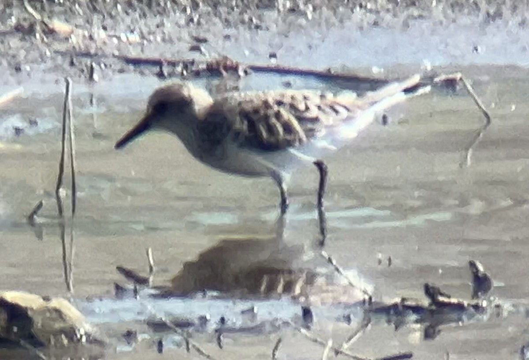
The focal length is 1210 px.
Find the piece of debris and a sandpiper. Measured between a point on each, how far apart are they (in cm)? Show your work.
Piece of debris: at (479, 280), depth ≈ 51.2 cm
Sandpiper: at (265, 125), depth ≈ 52.4 cm
Difference across the image ≈ 11.2 cm
Depth difference = 52.4 - 51.2 = 1.2 cm
Straight-line distance = √(difference across the image² + depth difference²) = √(11.2² + 1.2²) = 11.3 cm
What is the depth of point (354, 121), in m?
0.54
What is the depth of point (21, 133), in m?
0.56
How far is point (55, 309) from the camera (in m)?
0.50
